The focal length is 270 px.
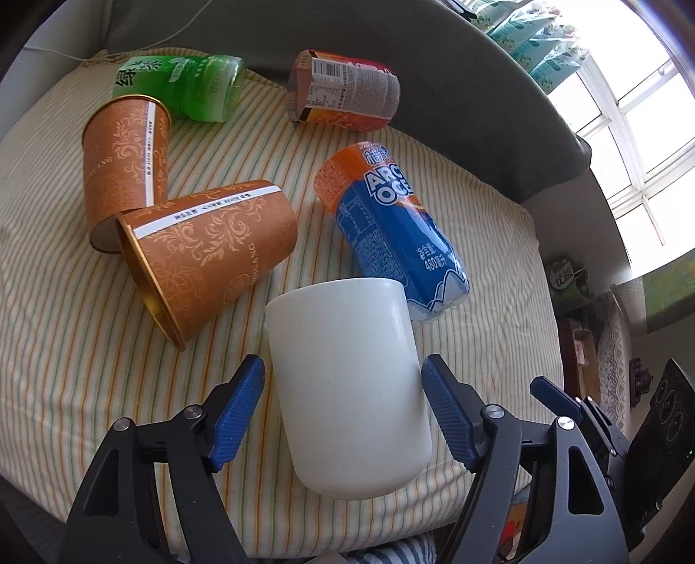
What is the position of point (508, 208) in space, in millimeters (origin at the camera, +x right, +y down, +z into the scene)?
(273, -131, 365)

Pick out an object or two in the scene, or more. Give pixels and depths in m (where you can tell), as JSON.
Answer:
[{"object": "orange-labelled bottle", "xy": [347, 90], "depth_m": 0.191}, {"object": "green bottle", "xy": [187, 85], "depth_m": 0.137}, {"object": "blue Arctic Ocean bottle", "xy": [391, 229], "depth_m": 0.151}, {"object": "white cup", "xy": [347, 382], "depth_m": 0.097}, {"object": "striped cushion", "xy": [65, 347]}, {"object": "grey backrest", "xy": [456, 87], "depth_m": 0.265}]

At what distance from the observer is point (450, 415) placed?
8.1 cm

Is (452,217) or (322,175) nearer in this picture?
(322,175)

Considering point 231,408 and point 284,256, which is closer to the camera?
point 231,408

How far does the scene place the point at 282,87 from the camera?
0.251m

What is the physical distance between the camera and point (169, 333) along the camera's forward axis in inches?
4.85

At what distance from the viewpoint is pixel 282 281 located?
17.1cm

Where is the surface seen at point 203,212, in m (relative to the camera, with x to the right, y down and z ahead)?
(-0.058, -0.032, 0.099)

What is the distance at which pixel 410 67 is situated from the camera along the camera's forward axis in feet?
0.822

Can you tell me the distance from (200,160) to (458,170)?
32.7cm

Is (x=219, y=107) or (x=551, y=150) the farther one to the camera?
(x=551, y=150)

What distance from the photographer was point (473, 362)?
0.718 ft

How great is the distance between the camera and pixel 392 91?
0.670ft

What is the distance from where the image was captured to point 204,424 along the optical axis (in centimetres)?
6.9

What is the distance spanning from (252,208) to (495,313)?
25.9 centimetres

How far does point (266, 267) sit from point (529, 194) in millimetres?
530

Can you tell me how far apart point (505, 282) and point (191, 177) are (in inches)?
13.95
